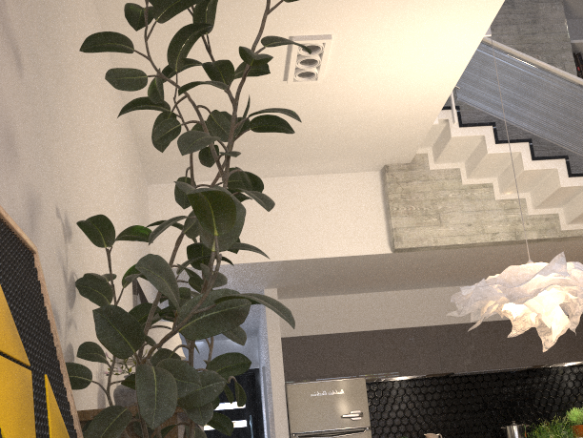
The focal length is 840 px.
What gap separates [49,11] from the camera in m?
3.41

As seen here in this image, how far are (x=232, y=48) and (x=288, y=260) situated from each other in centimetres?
281

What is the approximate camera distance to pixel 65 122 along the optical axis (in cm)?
363

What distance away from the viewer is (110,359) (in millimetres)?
4318

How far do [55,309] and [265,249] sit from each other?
4.75 m

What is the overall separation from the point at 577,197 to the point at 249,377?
20.1 ft

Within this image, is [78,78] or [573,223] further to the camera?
[573,223]

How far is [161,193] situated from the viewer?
26.1 feet

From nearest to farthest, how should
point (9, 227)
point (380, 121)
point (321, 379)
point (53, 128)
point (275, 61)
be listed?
point (9, 227), point (53, 128), point (275, 61), point (380, 121), point (321, 379)

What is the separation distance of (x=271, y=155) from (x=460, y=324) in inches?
129

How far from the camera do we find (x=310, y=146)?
7.37 meters

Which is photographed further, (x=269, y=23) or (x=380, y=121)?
(x=380, y=121)

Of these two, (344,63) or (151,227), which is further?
(151,227)

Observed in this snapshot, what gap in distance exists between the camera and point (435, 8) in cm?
526

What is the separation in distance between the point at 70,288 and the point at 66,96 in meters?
0.85

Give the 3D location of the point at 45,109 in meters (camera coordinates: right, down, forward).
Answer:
(-0.93, -0.42, 3.20)

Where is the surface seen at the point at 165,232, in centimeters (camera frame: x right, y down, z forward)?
(-117, 12, 785)

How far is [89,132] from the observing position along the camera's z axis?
4325 millimetres

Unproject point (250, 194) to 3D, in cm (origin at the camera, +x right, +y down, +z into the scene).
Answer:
(-12, -7, 242)

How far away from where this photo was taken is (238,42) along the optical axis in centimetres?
547

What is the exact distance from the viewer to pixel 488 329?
935 centimetres

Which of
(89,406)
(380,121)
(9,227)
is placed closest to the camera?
(9,227)

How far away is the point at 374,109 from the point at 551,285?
2339mm
